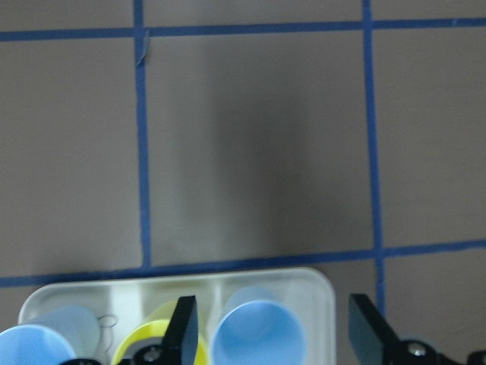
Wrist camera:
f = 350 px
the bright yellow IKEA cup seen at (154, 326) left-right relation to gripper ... Left
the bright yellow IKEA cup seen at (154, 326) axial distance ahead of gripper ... 0.136 meters
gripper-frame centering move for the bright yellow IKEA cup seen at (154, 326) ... Left: 0.091 meters, down: 0.081 meters
